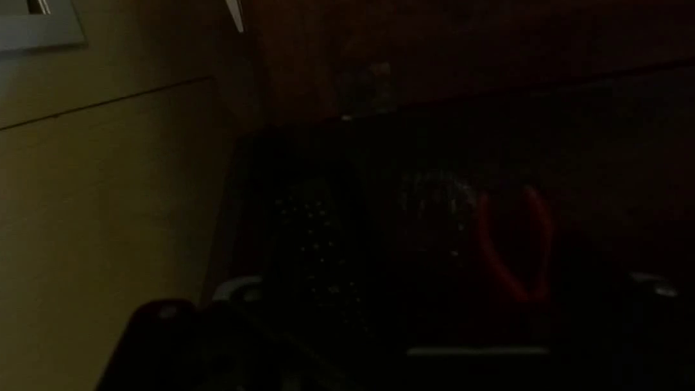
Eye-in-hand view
- Would you say the cutters near (528, 290) or the spot at pixel (7, 117) is farther from the camera? Reply in plain English.
- Comparing the spot at pixel (7, 117) and the cutters near (528, 290), the more distant object is the spot at pixel (7, 117).
- The spot at pixel (43, 94) is it farther from camera than the spot at pixel (130, 75)? Return a boolean.
- false
- Is the spot at pixel (531, 39) nearer to the camera than the spot at pixel (167, 270), or the other way round? Reply in plain English.
- Measured from the camera, the closer of the spot at pixel (167, 270) and the spot at pixel (531, 39) is the spot at pixel (531, 39).
- what is distance between the cutters near (528, 290) and the spot at pixel (531, 39)
Reply in plain English.
- A string stretched from the cutters near (528, 290) to the spot at pixel (531, 39) would measure 16.9 cm.
- Distance, the spot at pixel (130, 75) to the spot at pixel (167, 270)? Reply in plain English.
- Between the spot at pixel (130, 75) and the spot at pixel (167, 270), the distance is 31.9 cm.
